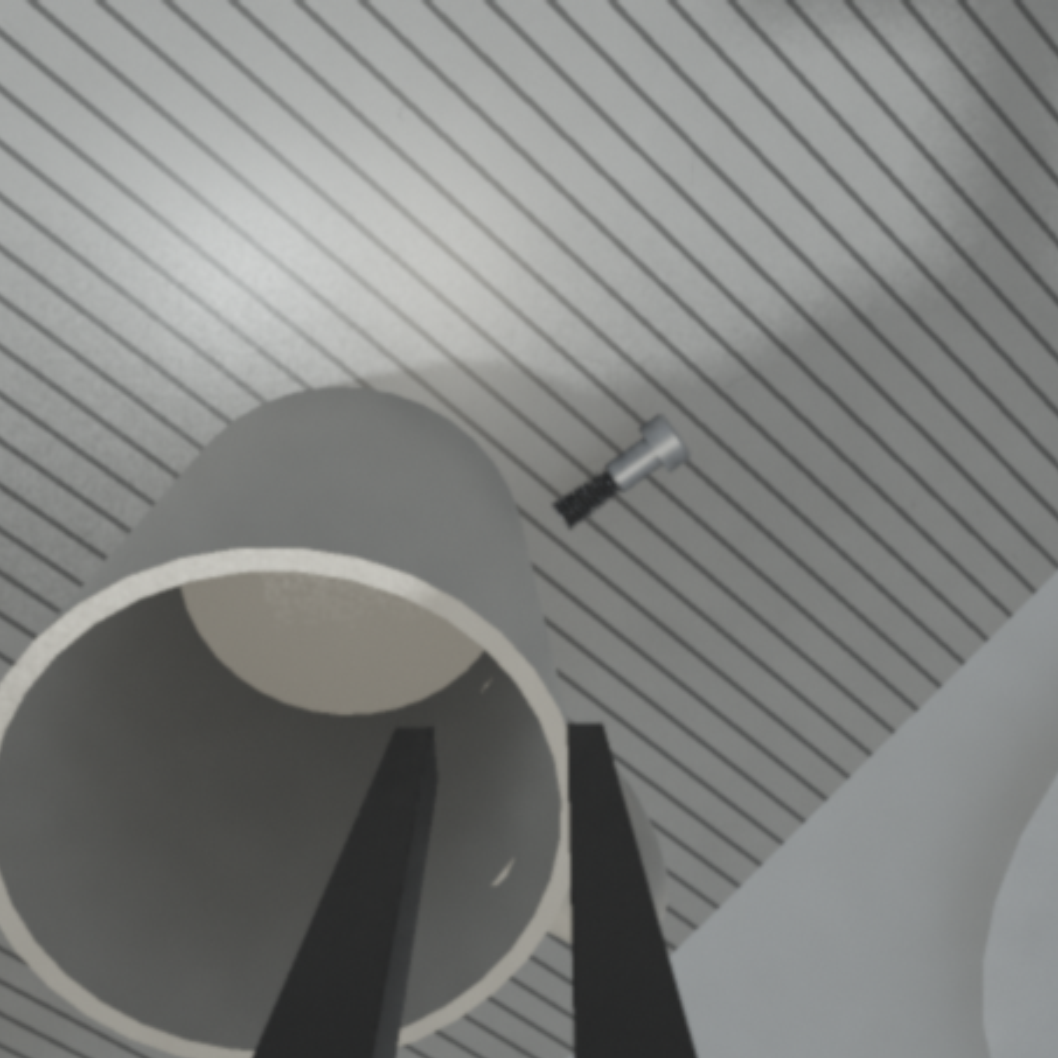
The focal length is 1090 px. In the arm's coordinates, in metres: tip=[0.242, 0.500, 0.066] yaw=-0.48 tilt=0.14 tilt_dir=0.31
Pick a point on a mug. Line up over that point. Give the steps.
Mug: at (279, 727)
Spot straight below the gripper: (472, 475)
Gap right in the picture ≈ -0.047 m
Gap up in the picture ≈ -0.054 m
Picture right, in the arm's axes = (cos(yaw), sin(yaw)) = (cos(-0.48), sin(-0.48)) = (0.887, -0.462)
Picture up, in the arm's axes = (-sin(yaw), cos(yaw)) = (0.462, 0.887)
Move = gap right · picture right + gap up · picture up = -0.047 · (0.887, -0.462) + (-0.054) · (0.462, 0.887) = (-0.067, -0.026) m
New position = tip + move = (0.242, 0.500) + (-0.067, -0.026) = (0.175, 0.474) m
Length of the move = √((-0.067)² + (-0.026)²) = 0.072 m
Lined up before the move (within 0.02 m)? 0.072 ≥ 0.02, so no
